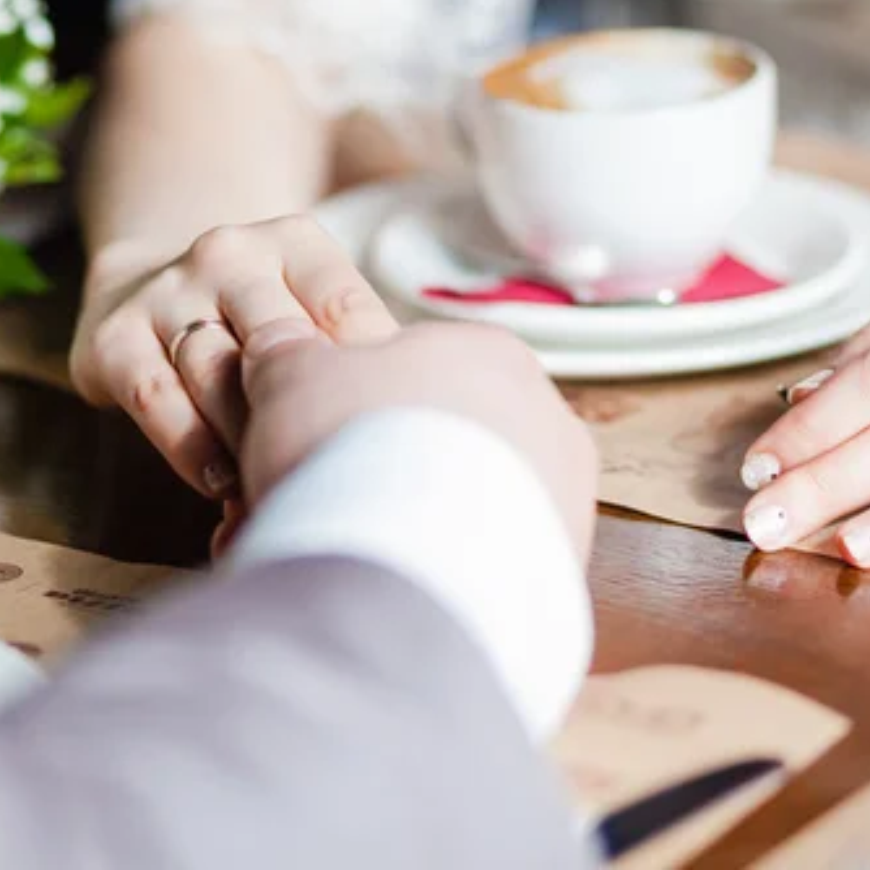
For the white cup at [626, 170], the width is 9.5 centimeters.
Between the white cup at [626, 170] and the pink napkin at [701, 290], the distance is 6.0 centimeters.
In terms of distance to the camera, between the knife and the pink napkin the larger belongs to the pink napkin.
